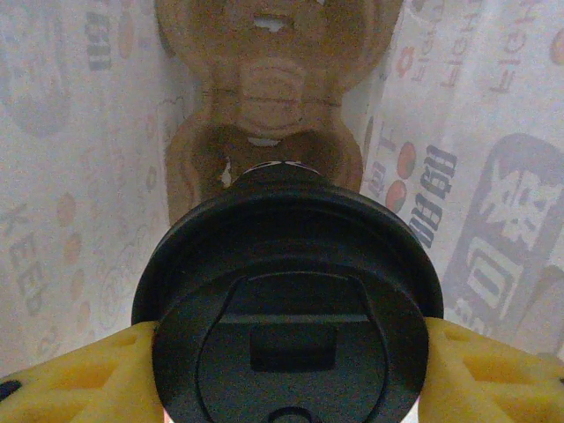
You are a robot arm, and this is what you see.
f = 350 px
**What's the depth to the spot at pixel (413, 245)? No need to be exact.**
0.08 m

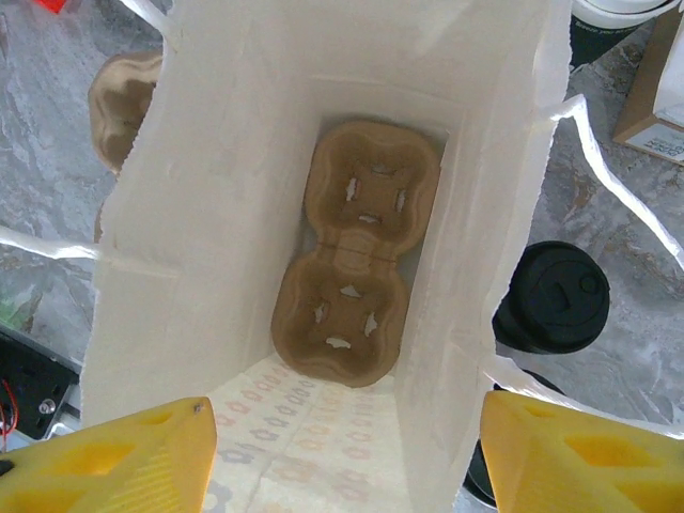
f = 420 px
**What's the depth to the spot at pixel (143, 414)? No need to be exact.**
0.08 m

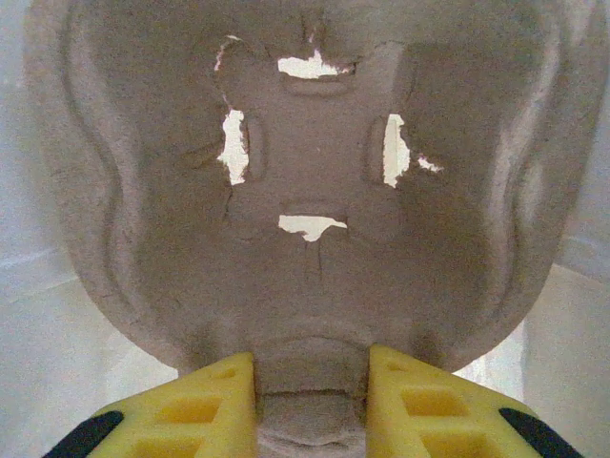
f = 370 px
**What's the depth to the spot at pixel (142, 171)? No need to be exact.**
0.08 m

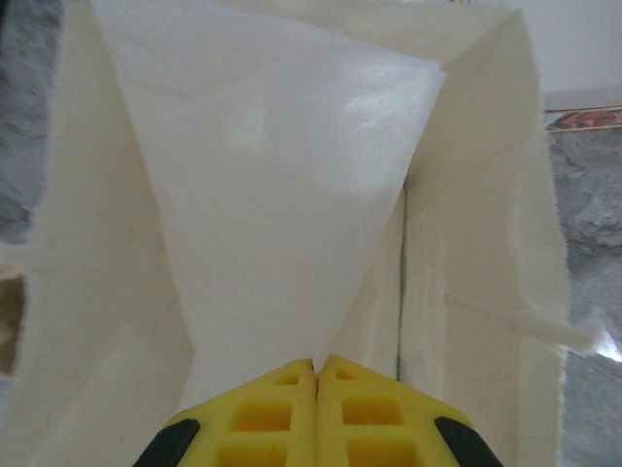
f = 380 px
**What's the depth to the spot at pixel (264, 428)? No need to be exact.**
0.07 m

